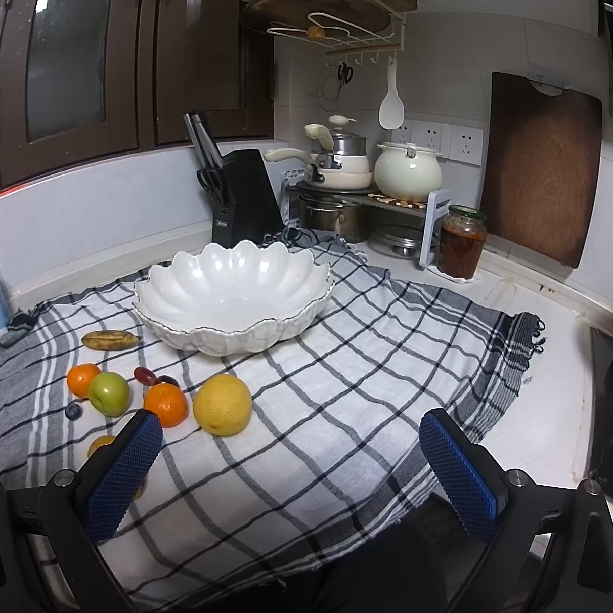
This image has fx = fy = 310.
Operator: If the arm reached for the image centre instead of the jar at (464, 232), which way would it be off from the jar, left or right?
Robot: left
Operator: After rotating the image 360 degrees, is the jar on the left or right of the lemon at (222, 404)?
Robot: right
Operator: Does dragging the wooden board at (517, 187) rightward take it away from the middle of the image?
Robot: yes
